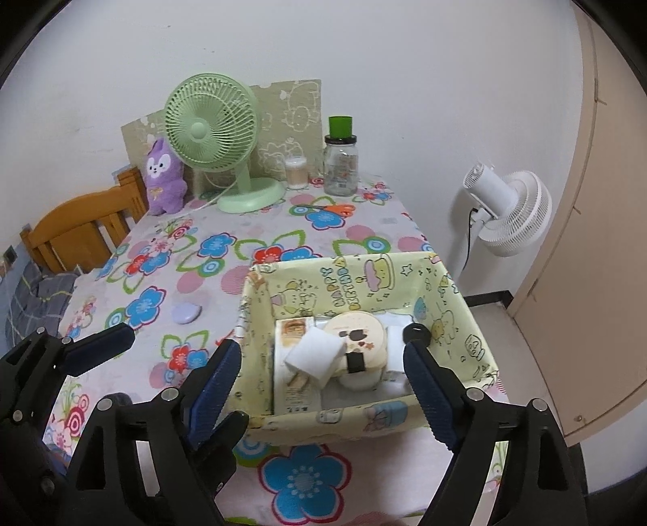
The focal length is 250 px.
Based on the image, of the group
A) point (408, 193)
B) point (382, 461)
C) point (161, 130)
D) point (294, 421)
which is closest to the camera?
point (294, 421)

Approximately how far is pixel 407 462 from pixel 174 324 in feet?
1.102

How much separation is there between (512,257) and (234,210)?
3.878 feet

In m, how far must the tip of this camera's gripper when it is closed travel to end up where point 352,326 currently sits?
0.136

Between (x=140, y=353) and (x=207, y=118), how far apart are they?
15.61 inches

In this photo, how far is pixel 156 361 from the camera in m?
0.261

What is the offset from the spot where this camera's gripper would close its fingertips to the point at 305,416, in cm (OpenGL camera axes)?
(-1.1, -4.8, -0.6)

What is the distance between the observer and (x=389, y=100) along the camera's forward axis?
0.517 metres

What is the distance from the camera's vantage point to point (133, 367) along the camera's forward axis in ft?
0.825

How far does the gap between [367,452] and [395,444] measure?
0.090ft

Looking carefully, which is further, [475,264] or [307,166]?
[475,264]

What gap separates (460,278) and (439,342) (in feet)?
3.167

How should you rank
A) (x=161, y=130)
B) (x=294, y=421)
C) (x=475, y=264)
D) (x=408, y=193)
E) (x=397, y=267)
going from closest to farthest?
(x=294, y=421)
(x=397, y=267)
(x=161, y=130)
(x=408, y=193)
(x=475, y=264)

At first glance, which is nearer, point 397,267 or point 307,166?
point 397,267

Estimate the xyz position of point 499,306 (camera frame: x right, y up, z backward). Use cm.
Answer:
(102.4, -17.1, -116.8)

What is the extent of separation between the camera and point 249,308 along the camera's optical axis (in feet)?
0.673

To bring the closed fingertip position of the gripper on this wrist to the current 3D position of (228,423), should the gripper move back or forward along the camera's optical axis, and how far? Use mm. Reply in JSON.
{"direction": "back", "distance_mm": 33}

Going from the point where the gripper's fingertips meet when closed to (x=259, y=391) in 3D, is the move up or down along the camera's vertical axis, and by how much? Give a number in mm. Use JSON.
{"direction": "down", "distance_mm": 53}

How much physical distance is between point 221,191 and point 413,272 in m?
0.586

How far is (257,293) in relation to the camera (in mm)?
230

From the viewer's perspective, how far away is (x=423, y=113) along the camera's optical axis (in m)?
0.538

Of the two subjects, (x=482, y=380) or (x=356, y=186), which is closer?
(x=482, y=380)

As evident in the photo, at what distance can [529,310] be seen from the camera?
957mm

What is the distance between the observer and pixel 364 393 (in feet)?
0.747

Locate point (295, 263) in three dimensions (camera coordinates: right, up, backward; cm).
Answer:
(-2.5, 1.4, -24.0)

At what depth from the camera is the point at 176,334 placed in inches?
11.59

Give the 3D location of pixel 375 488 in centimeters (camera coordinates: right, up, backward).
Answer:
(4.9, -19.0, -16.1)
